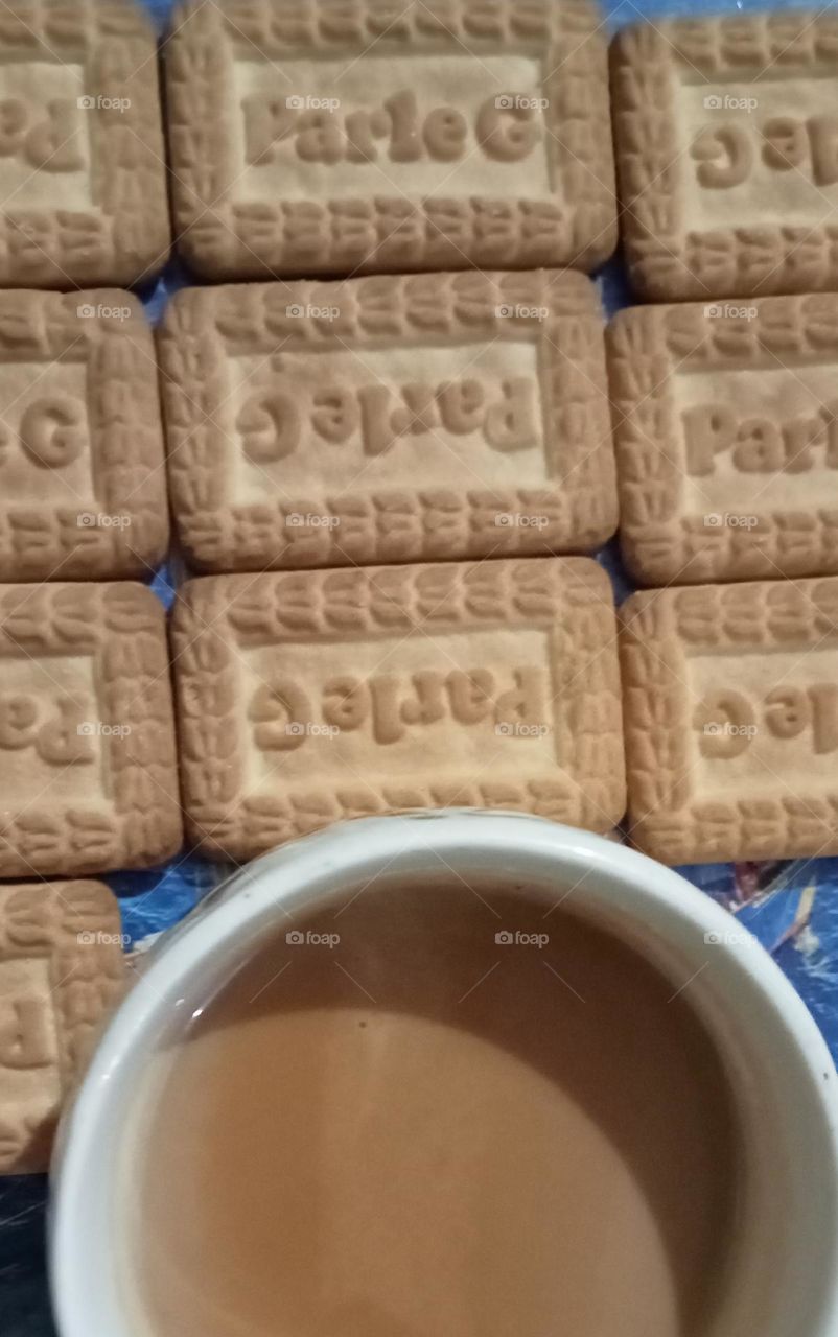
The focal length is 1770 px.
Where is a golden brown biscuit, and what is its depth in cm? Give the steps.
Position in the image: (389, 420)
Opposite edges: (168, 428), (606, 412)
Span in pixels = √((606 − 168)² + (428 − 412)²) = 438 px
Actual span ≈ 6.0 cm
Distance from the camera = focal length × actual span ÷ span in pixels = 1770 × 6.0 ÷ 438 = 24.2 cm
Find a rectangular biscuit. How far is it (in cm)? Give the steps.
Position in the image: (397, 698)
Opposite edges: (181, 714), (618, 678)
Span in pixels = √((618 − 181)² + (714 − 678)²) = 438 px
Actual span ≈ 6.0 cm
Distance from the camera = focal length × actual span ÷ span in pixels = 1770 × 6.0 ÷ 438 = 24.2 cm
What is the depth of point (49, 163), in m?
0.241
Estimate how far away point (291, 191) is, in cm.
24.3
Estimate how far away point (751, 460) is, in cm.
24.7
